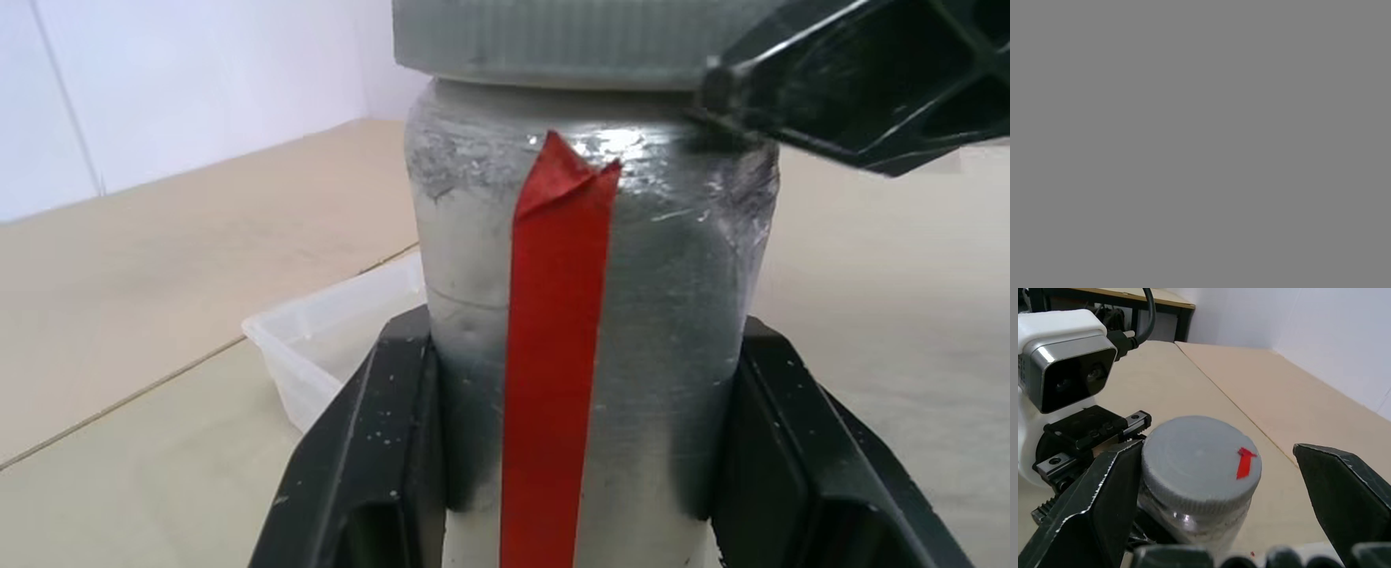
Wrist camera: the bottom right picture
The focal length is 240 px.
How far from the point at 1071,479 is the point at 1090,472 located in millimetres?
70

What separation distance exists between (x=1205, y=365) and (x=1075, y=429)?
0.506 meters

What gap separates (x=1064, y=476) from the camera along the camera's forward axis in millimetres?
125

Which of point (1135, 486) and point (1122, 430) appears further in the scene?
point (1122, 430)

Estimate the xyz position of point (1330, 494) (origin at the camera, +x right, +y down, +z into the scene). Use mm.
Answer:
(41, 22, 78)

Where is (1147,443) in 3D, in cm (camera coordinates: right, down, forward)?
(-2.1, 0.6, 9.0)

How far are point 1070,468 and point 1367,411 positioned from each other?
2.332ft

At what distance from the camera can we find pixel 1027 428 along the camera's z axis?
133 mm

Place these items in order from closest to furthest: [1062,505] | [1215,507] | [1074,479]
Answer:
[1062,505], [1215,507], [1074,479]

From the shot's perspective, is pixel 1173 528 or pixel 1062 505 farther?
pixel 1173 528

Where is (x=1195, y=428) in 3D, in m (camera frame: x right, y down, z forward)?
(-0.004, 0.000, 0.102)

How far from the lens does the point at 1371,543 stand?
0.062 metres

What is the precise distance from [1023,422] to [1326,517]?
0.152m

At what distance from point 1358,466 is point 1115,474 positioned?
7.1 cm

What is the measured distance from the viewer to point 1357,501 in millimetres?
66

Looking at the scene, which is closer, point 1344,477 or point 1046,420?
point 1344,477

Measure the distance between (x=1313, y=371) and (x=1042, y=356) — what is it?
0.801 m

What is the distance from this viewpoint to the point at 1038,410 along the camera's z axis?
0.121 metres

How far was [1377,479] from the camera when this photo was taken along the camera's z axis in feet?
0.217

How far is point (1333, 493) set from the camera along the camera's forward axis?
7.6 cm

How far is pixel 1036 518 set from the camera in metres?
0.119

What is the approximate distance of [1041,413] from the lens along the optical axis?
0.443 ft

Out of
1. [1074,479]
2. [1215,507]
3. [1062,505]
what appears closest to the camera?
[1062,505]
